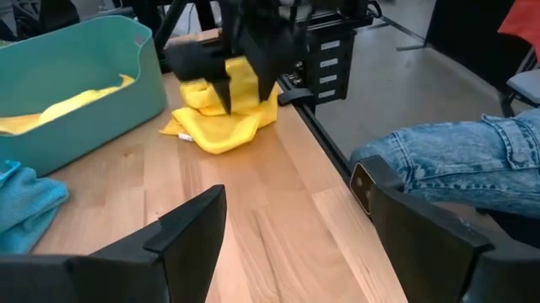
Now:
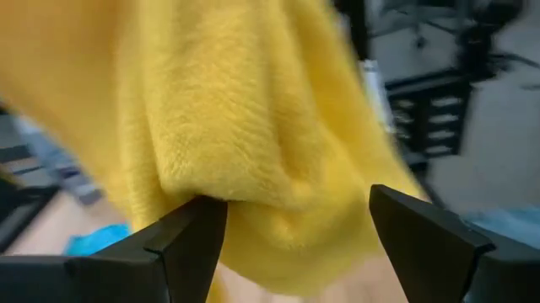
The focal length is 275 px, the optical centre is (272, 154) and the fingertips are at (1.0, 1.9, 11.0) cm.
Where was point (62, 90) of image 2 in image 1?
out of view
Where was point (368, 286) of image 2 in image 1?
[256, 210]
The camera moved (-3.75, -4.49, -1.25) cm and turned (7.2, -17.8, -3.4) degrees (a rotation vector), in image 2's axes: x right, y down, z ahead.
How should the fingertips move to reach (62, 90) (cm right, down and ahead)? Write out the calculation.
Same point in image 1: out of view, so can't triangulate
Estimated depth ≈ 12.9 cm
Right of the camera ≈ -10.0 cm
Down from the camera ≈ -3.1 cm
From the fingertips = (right, down, depth) − fingertips = (-10.0, -3.1, 12.9) − (1.0, 1.9, 11.0) = (-11.0, -5.0, 1.9) cm
Would the fingertips close on that exact spot? no
